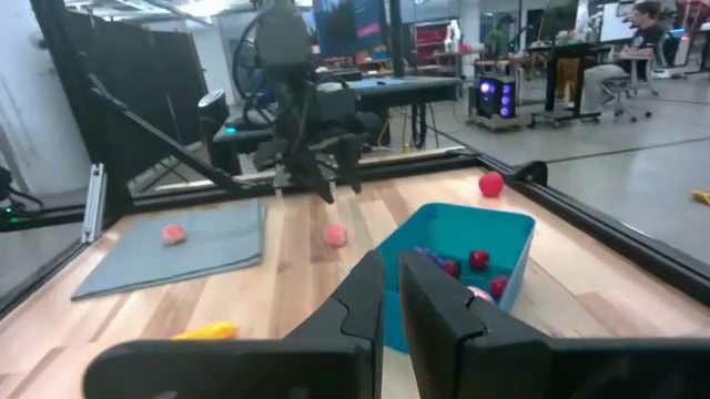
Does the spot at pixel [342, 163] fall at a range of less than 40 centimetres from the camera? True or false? false
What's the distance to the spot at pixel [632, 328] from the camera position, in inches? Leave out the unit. 12.3
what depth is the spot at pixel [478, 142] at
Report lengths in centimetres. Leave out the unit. 419.2
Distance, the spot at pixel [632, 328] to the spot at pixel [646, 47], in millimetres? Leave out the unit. 5484
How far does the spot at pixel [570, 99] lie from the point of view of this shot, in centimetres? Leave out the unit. 440.2
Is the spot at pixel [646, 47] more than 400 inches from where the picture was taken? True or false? false
